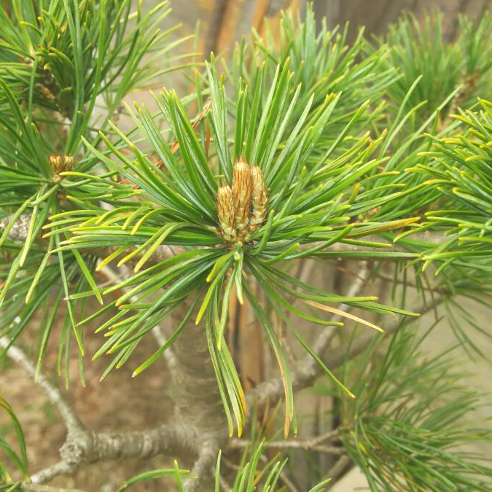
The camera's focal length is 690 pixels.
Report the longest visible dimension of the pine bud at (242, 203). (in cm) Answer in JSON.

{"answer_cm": 2.1}

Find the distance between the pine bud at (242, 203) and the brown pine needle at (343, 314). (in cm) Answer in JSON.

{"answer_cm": 3.9}

